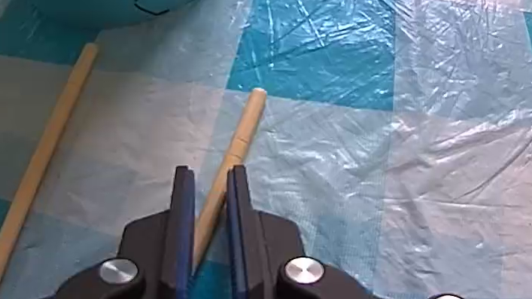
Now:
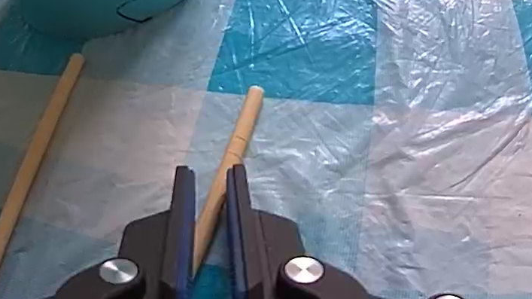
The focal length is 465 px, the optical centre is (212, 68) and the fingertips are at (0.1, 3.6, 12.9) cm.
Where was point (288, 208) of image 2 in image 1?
[309, 210]
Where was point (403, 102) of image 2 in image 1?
[421, 110]
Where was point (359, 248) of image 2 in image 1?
[378, 252]
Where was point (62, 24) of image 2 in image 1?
[77, 13]
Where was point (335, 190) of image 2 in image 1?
[355, 193]
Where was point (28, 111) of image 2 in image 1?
[38, 102]
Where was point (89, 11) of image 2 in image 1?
[106, 1]
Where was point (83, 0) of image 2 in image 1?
out of view
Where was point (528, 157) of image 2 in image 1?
out of view
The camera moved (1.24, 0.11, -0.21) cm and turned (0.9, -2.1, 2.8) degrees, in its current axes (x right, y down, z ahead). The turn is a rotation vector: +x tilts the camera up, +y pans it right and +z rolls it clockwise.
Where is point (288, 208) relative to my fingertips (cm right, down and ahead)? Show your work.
Match in image 1: (309, 210)
Lens distortion: small
With the camera's turn undone = (309, 210) rotated by (-0.9, 2.1, -2.8) degrees = (335, 214)
Shift in x = 335 - 288 = 47 px
Pixels from centre = 335 - 212 = 123 px
Depth = (focal length × move right - pixels from centre × move ahead) / shift = (465 × 1.24 - 123 × (-0.21)) / 47 = (576.6 - (-25.83)) / 47 = 602.43 / 47 = 12.8 cm
Right of the camera ≈ 2.2 cm
Down from the camera ≈ 4.0 cm
From the fingertips = (right, down, depth) - fingertips = (2.2, 4.0, 12.8) - (0.1, 3.6, 12.9) = (2.1, 0.4, -0.1) cm
Between the fingers? maybe
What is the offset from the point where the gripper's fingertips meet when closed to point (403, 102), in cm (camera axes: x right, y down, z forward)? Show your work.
Match in image 1: (421, 110)
Lens distortion: too large to triangulate
Depth by eye ≈ 13.6 cm
Right of the camera ≈ 6.0 cm
Down from the camera ≈ 1.1 cm
From the fingertips = (right, down, depth) - fingertips = (6.0, 1.1, 13.6) - (0.1, 3.6, 12.9) = (5.9, -2.5, 0.7) cm
Between the fingers? no
